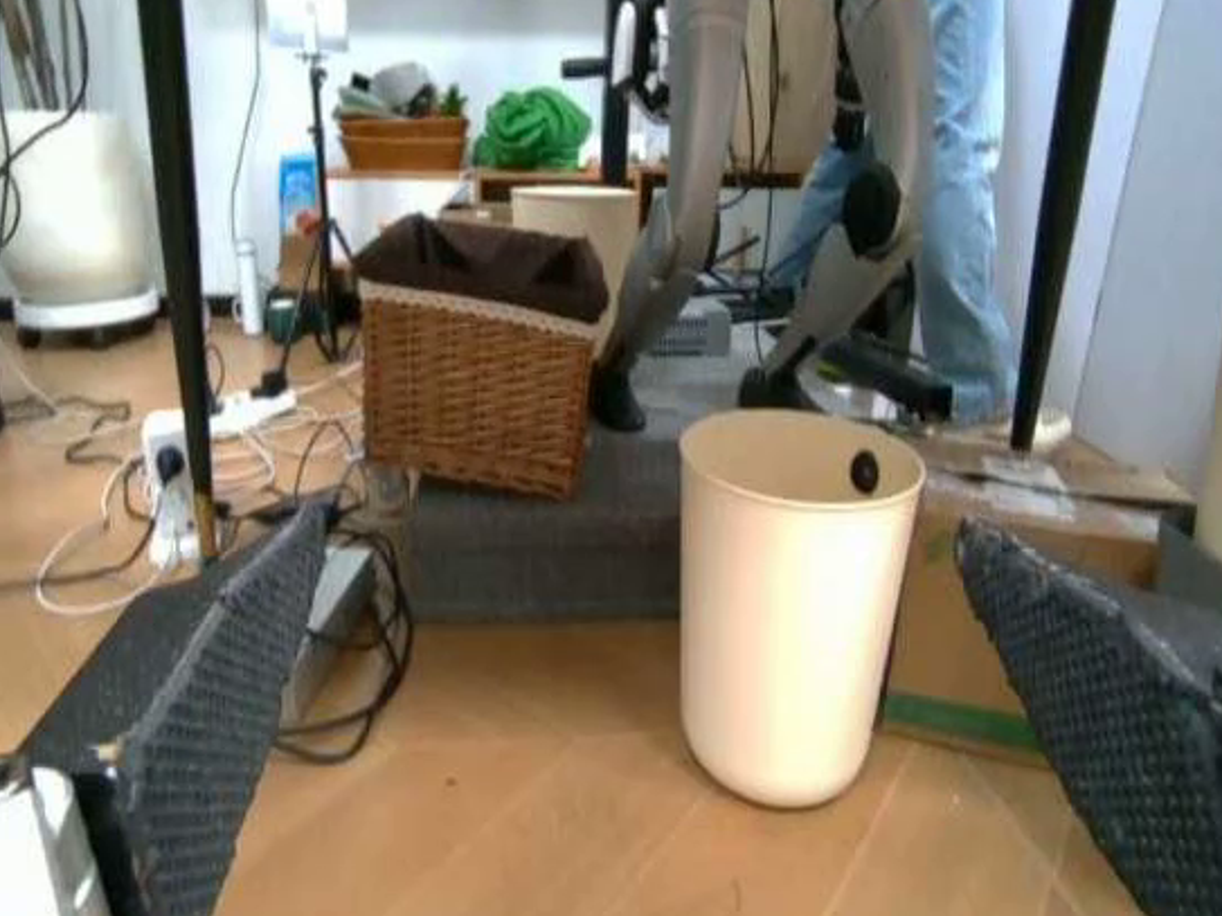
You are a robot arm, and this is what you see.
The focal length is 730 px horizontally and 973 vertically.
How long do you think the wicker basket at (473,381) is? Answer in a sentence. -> The span of the wicker basket at (473,381) along its longest direction is 296mm.
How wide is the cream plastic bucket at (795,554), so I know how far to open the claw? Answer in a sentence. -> The cream plastic bucket at (795,554) is roughly 194mm across.
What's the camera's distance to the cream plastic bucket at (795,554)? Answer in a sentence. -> The distance from the camera to the cream plastic bucket at (795,554) comes out to 615mm.
